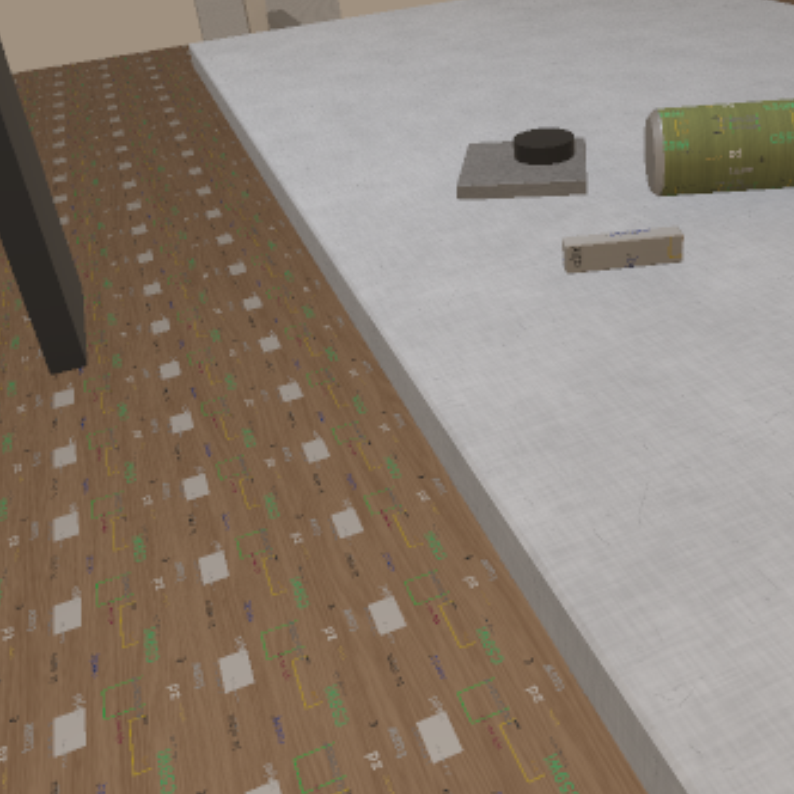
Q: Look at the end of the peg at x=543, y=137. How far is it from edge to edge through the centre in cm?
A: approx. 4.1 cm
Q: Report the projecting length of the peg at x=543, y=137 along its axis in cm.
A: approx. 1.2 cm
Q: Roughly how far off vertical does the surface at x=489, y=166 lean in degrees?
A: approx. 90 degrees
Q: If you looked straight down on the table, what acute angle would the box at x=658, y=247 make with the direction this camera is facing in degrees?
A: approx. 84 degrees
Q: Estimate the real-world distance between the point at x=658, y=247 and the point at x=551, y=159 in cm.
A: approx. 14.7 cm
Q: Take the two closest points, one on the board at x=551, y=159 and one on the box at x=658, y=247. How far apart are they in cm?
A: approx. 9.6 cm
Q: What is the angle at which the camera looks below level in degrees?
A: approx. 34 degrees
